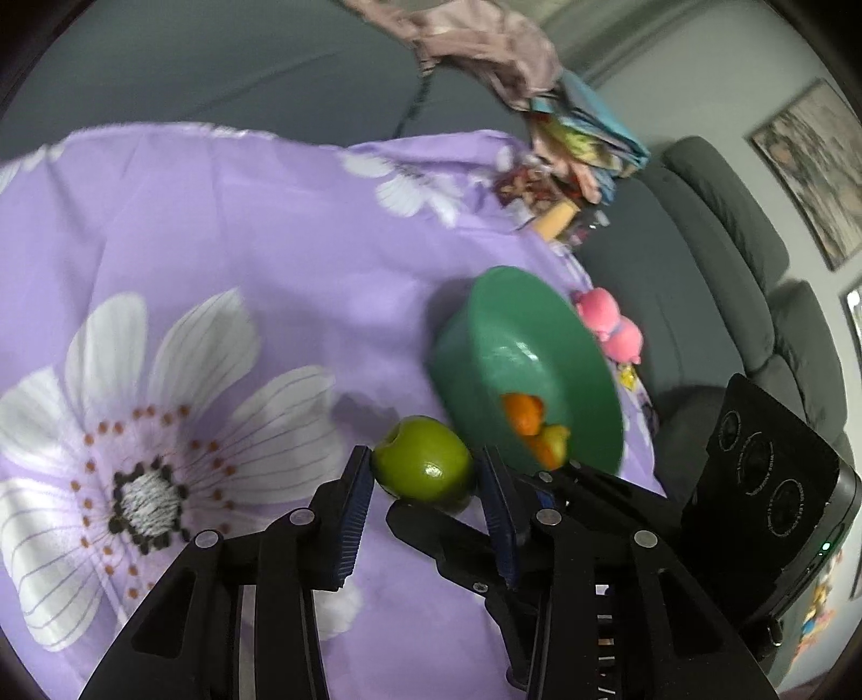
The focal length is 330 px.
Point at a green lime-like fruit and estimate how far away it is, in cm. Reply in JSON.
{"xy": [423, 462], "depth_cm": 10.6}
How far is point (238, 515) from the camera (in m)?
0.149
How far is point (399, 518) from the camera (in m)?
0.105
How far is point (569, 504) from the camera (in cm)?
13.4
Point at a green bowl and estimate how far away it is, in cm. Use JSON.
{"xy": [516, 336], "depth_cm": 35.1}
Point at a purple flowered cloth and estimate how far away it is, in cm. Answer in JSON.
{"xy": [222, 307], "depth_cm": 17.5}
